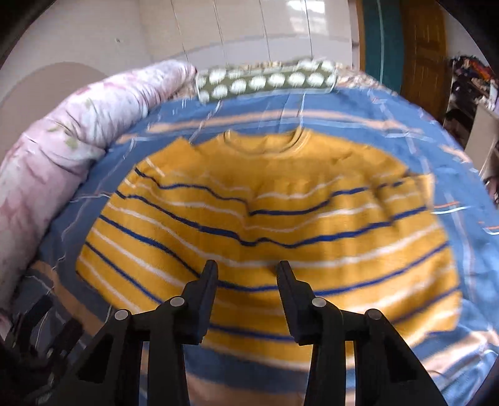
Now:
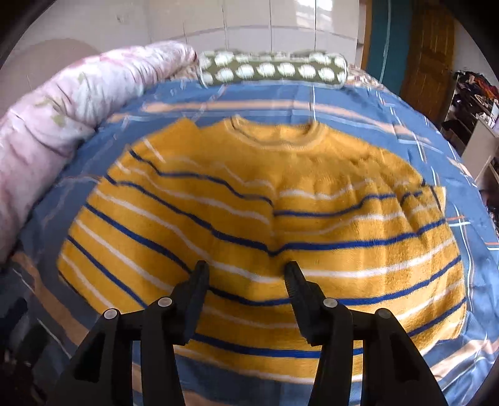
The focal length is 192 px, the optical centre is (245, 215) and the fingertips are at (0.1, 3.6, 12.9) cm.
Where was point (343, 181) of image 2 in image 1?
[317, 180]
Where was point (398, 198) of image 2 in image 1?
[372, 190]
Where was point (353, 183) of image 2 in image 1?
[327, 181]
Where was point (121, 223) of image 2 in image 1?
[130, 229]
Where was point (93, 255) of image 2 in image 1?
[108, 256]
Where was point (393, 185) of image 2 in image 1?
[369, 179]
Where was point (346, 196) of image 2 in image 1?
[316, 194]
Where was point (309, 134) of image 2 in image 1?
[293, 140]
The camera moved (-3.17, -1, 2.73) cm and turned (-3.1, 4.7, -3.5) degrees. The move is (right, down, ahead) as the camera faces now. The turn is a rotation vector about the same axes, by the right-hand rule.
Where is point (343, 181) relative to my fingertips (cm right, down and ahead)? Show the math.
In image 1: (317, 180)
Lens distortion: too large to triangulate
Estimated depth ≈ 16.0 cm
Right of the camera ≈ 9.1 cm
Down from the camera ≈ -3.1 cm
From the fingertips = (right, down, depth) − fingertips = (9.1, -3.1, 16.0) − (0.1, 3.6, 12.9) = (9.0, -6.7, 3.1) cm
If I closed now, would that point be between the fingertips? no
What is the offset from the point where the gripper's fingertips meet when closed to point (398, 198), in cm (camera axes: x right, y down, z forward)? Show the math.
In image 1: (372, 190)
Lens distortion: too large to triangulate
Estimated depth ≈ 13.9 cm
Right of the camera ≈ 14.5 cm
Down from the camera ≈ -1.6 cm
From the fingertips = (right, down, depth) − fingertips = (14.5, -1.6, 13.9) − (0.1, 3.6, 12.9) = (14.4, -5.2, 1.0) cm
If I closed now, would that point be between the fingertips? no
